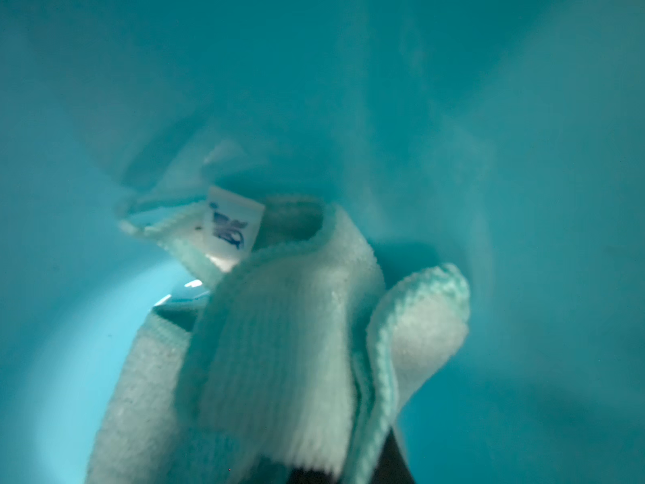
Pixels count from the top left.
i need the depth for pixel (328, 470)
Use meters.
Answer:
0.061
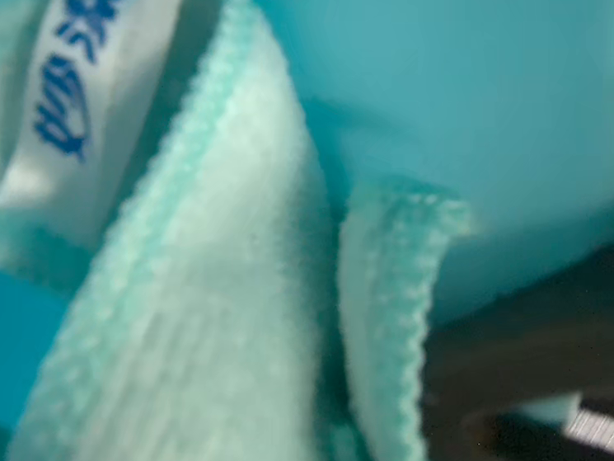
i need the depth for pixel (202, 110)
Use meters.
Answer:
0.063
